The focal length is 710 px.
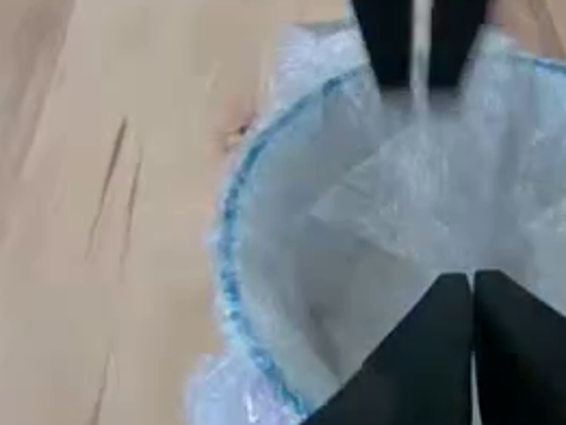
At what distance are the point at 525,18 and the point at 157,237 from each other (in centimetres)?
17.8

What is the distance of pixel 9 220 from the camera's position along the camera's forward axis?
26.6 centimetres

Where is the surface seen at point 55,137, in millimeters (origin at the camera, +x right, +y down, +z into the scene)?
(-84, -29, 287)

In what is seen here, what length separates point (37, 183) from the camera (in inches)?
10.80

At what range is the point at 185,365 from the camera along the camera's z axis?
0.22m

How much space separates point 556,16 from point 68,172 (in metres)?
0.21

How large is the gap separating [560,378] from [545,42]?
244 millimetres

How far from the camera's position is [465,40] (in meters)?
0.11

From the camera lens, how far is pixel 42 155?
282 millimetres

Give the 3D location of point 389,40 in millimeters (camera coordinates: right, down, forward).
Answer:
(19, -30, 120)

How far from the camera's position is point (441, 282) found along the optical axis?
0.319 feet

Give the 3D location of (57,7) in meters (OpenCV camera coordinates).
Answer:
(-0.099, -0.093, 0.339)

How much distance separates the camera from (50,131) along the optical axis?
11.41 inches

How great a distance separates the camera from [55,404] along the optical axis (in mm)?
221

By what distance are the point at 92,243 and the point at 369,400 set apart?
202 millimetres

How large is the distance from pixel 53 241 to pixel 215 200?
0.181ft

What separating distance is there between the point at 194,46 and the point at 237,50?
1.9cm

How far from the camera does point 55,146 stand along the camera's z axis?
28.4 centimetres
